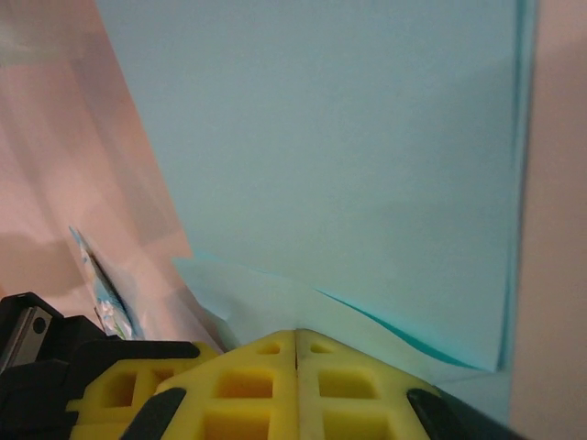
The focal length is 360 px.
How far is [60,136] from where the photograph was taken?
0.888 ft

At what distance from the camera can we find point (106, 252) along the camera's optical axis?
0.300 m

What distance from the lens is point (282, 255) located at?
0.084 metres

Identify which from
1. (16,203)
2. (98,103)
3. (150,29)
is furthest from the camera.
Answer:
(16,203)

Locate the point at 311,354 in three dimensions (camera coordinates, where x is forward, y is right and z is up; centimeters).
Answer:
(7.7, 0.4, -2.9)

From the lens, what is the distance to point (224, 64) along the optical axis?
0.073 m

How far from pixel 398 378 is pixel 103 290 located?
1.100 ft

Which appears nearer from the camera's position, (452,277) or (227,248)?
(452,277)

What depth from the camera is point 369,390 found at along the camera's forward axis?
0.070 metres

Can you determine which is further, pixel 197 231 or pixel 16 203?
pixel 16 203

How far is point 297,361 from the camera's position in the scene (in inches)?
2.91

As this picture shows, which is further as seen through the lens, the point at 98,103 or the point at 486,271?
the point at 98,103

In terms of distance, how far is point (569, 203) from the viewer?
0.038 meters

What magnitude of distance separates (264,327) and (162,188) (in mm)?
63

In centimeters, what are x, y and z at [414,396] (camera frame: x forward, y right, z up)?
(6.1, 2.1, -3.0)

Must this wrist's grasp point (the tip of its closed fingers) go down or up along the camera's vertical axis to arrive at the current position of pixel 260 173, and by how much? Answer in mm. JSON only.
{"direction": "up", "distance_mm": 44}

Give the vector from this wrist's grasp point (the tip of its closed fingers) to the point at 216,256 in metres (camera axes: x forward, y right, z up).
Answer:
(0.017, -0.024, 0.023)

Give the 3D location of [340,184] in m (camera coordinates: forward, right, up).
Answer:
(0.061, 0.008, 0.006)

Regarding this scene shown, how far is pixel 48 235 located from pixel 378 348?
71.9 centimetres

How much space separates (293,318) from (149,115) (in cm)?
7.4

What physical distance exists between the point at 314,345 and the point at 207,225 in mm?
47

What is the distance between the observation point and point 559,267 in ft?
0.133

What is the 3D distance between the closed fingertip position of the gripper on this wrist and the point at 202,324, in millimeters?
82

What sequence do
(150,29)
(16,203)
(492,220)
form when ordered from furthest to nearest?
(16,203)
(150,29)
(492,220)

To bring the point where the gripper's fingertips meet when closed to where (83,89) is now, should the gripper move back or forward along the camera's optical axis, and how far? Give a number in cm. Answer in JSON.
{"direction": "forward", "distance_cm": 7.5}

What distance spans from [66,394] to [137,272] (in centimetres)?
13.2

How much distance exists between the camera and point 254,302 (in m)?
0.104
